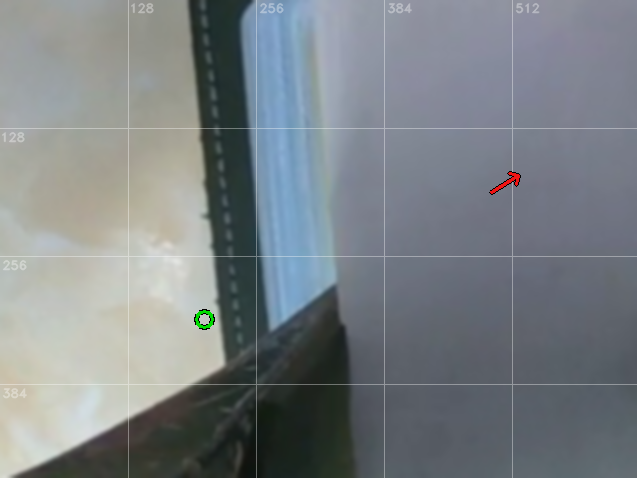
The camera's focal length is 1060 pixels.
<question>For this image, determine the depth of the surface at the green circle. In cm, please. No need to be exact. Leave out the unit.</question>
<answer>20</answer>
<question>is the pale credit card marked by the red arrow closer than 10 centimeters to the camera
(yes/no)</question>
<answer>no</answer>
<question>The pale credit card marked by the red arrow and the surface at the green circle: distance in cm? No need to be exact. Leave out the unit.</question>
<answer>8</answer>
